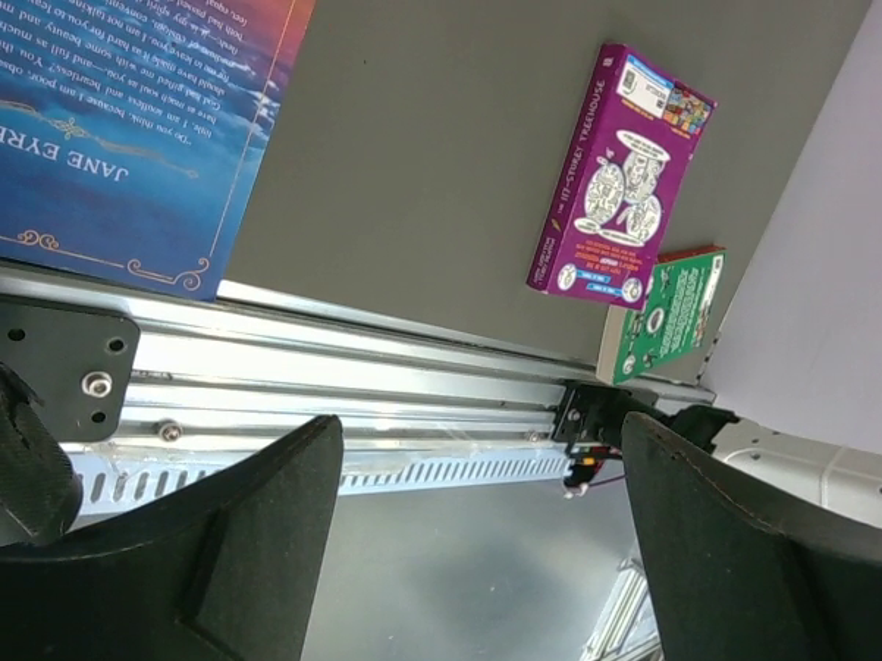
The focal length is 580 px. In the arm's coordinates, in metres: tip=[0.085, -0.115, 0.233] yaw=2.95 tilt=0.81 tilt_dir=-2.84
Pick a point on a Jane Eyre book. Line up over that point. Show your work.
Jane Eyre book: pixel (132, 132)
Where the gripper would land: (211, 245)
Error right in the picture: about -0.020 m
Error up in the picture: about 0.054 m
Picture right, in the arm's axes = (cos(yaw), sin(yaw)) = (cos(2.95), sin(2.95)) = (-0.982, 0.190)
Picture up, in the arm's axes = (-sin(yaw), cos(yaw)) = (-0.190, -0.982)
Move = error right * picture right + error up * picture up = -0.020 * (-0.982, 0.190) + 0.054 * (-0.190, -0.982) = (0.009, -0.057) m
Goal = tip + move = (0.085, -0.115) + (0.009, -0.057) = (0.094, -0.172) m
Distance to move = sqrt(0.009^2 + (-0.057)^2) = 0.058 m
Lined up before the move (within 0.02 m)? 0.058 >= 0.02, so no
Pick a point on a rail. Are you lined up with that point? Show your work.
Rail: pixel (367, 367)
Where the gripper would land: (211, 245)
Error right in the picture: about 0.093 m
Error up in the picture: about -0.123 m
Picture right, in the arm's axes = (cos(yaw), sin(yaw)) = (cos(2.95), sin(2.95)) = (-0.982, 0.190)
Picture up, in the arm's axes = (-sin(yaw), cos(yaw)) = (-0.190, -0.982)
Move = error right * picture right + error up * picture up = 0.093 * (-0.982, 0.190) + (-0.123) * (-0.190, -0.982) = (-0.068, 0.138) m
Goal = tip + move = (0.085, -0.115) + (-0.068, 0.138) = (0.017, 0.023) m
Distance to move = sqrt((-0.068)^2 + 0.138^2) = 0.154 m
Lined up (within 0.02 m)? 0.154 >= 0.02, so no
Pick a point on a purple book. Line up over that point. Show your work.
Purple book: pixel (624, 177)
Where the gripper would land: (211, 245)
Error right in the picture: about 0.341 m
Error up in the picture: about -0.023 m (as if seen from straight overhead; perspective puts the point's pixel above the landing spot)
Picture right, in the arm's axes = (cos(yaw), sin(yaw)) = (cos(2.95), sin(2.95)) = (-0.982, 0.190)
Picture up, in the arm's axes = (-sin(yaw), cos(yaw)) = (-0.190, -0.982)
Move = error right * picture right + error up * picture up = 0.341 * (-0.982, 0.190) + (-0.023) * (-0.190, -0.982) = (-0.330, 0.087) m
Goal = tip + move = (0.085, -0.115) + (-0.330, 0.087) = (-0.245, -0.028) m
Distance to move = sqrt((-0.330)^2 + 0.087^2) = 0.341 m
Lined up before the move (within 0.02 m)? 0.341 >= 0.02, so no
